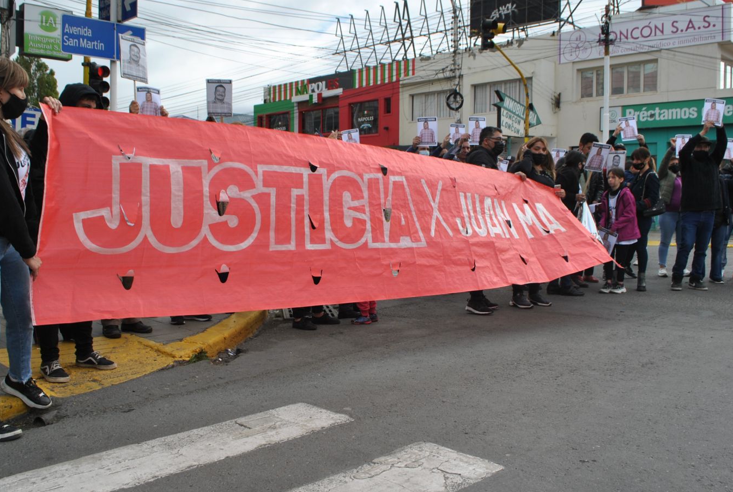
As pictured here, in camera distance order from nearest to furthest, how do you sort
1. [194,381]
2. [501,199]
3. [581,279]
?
[194,381], [501,199], [581,279]

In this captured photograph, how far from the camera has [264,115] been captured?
47624 millimetres

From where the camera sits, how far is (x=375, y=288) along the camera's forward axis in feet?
20.2

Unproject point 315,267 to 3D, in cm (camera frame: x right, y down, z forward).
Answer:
(-44, 19, 579)

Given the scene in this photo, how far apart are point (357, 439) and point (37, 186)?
9.33 ft

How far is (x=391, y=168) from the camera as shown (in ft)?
22.0

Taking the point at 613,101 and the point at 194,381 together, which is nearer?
the point at 194,381

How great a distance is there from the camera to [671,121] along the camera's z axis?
2816 cm

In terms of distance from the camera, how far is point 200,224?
5178mm

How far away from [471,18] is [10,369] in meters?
38.4

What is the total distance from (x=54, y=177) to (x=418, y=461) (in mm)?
3066

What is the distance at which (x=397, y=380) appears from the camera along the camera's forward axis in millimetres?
4829

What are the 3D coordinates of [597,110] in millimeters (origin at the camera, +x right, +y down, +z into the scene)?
(10561, -6204, 30582)

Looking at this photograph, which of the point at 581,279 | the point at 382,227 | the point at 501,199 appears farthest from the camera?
the point at 581,279

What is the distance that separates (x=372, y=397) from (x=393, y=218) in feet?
8.25

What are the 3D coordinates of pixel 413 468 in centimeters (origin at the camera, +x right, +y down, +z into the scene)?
(23, 108, 324)

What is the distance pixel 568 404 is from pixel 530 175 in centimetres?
441

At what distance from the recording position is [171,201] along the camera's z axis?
5.04 meters

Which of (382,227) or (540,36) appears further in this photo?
(540,36)

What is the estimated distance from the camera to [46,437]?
12.1ft

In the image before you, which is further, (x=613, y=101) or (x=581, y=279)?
(x=613, y=101)

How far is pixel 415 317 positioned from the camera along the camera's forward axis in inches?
290

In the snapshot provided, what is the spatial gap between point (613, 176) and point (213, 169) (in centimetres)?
611
